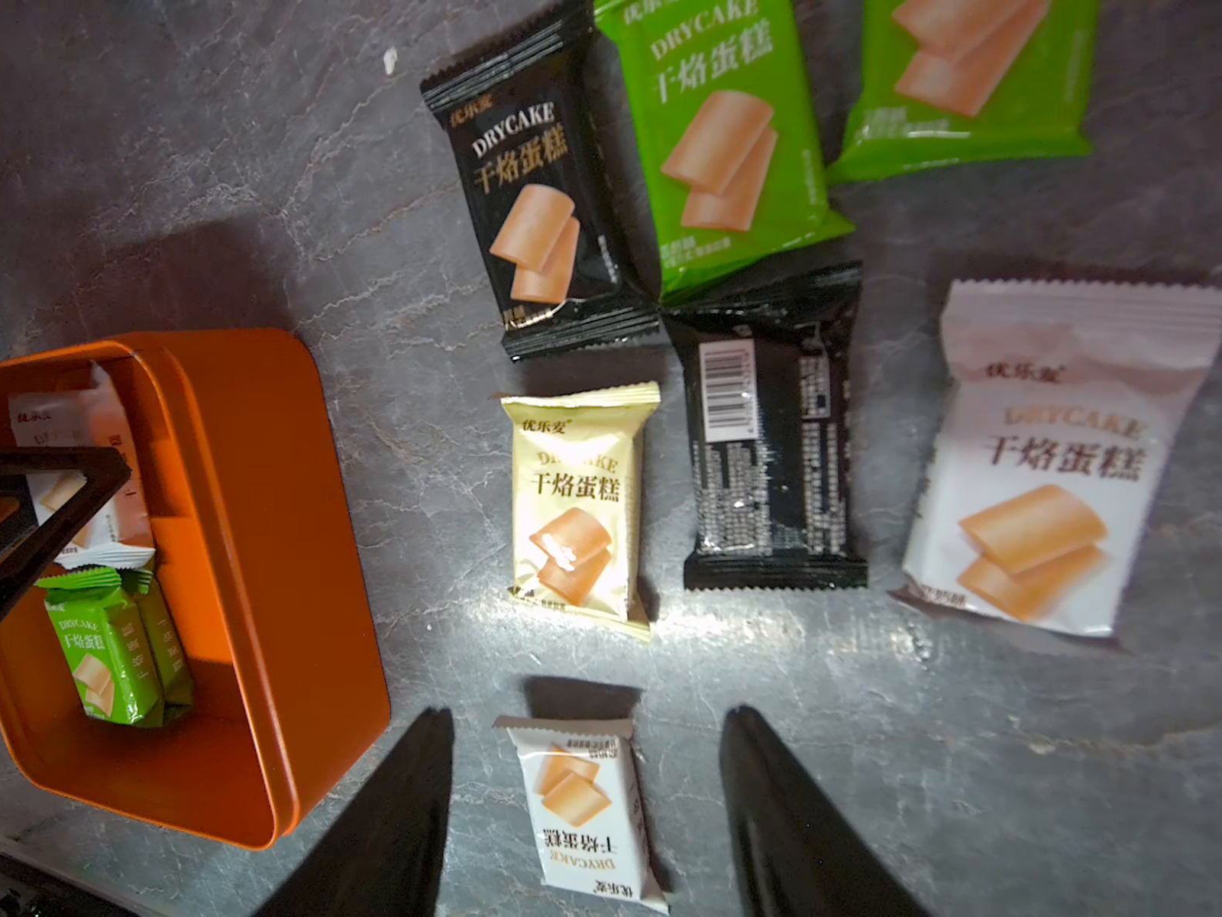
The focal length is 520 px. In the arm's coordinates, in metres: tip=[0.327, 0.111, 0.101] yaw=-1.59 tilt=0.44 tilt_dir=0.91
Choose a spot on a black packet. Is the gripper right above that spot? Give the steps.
Black packet: pixel (760, 341)
Where the gripper would land: (676, 553)
Offset right in the image ≈ 0.023 m
Offset up in the image ≈ 0.067 m
Image right, in the arm's axes = (cos(yaw), sin(yaw)) = (cos(-1.59), sin(-1.59)) = (-0.019, -1.000)
Image up, in the arm's axes = (-sin(yaw), cos(yaw)) = (1.000, -0.019)
Move = offset right × image right + offset up × image up = 0.023 × (-0.019, -1.000) + 0.067 × (1.000, -0.019) = (0.067, -0.024) m
New position = tip + move = (0.327, 0.111) + (0.067, -0.024) = (0.394, 0.087) m
Distance to move = √(0.067² + (-0.024)²) = 0.071 m
Lined up (within 0.02 m)? 0.071 ≥ 0.02, so no
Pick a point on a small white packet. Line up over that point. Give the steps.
Small white packet: pixel (586, 816)
Where the gripper would land: (676, 553)
Offset right in the image ≈ -0.028 m
Offset up in the image ≈ -0.100 m
Image right, in the arm's axes = (cos(yaw), sin(yaw)) = (cos(-1.59), sin(-1.59)) = (-0.019, -1.000)
Image up, in the arm's axes = (-sin(yaw), cos(yaw)) = (1.000, -0.019)
Move = offset right × image right + offset up × image up = -0.028 × (-0.019, -1.000) + (-0.100) × (1.000, -0.019) = (-0.099, 0.030) m
New position = tip + move = (0.327, 0.111) + (-0.099, 0.030) = (0.228, 0.141) m
Distance to move = √((-0.099)² + 0.030²) = 0.103 m
Already lined up (within 0.02 m)? 0.103 ≥ 0.02, so no
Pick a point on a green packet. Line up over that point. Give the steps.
Green packet: pixel (709, 59)
Where the gripper would land: (676, 553)
Offset right in the image ≈ 0.006 m
Offset up in the image ≈ 0.134 m
Image right, in the arm's axes = (cos(yaw), sin(yaw)) = (cos(-1.59), sin(-1.59)) = (-0.019, -1.000)
Image up, in the arm's axes = (-sin(yaw), cos(yaw)) = (1.000, -0.019)
Move = offset right × image right + offset up × image up = 0.006 × (-0.019, -1.000) + 0.134 × (1.000, -0.019) = (0.134, -0.009) m
New position = tip + move = (0.327, 0.111) + (0.134, -0.009) = (0.461, 0.102) m
Distance to move = √(0.134² + (-0.009)²) = 0.134 m
Already lined up (within 0.02 m)? 0.134 ≥ 0.02, so no
